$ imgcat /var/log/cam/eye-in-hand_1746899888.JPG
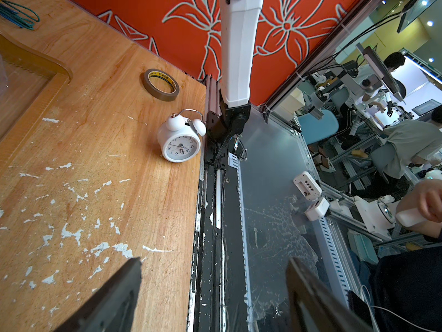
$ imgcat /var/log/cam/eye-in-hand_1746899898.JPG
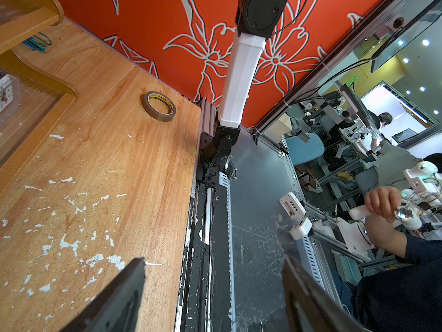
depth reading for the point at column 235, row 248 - 45.9cm
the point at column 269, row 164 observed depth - 82.5cm
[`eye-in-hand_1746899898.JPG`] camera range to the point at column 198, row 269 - 37.6cm
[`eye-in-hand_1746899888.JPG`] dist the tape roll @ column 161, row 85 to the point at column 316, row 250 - 61.9cm
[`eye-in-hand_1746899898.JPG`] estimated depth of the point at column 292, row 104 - 78.2cm
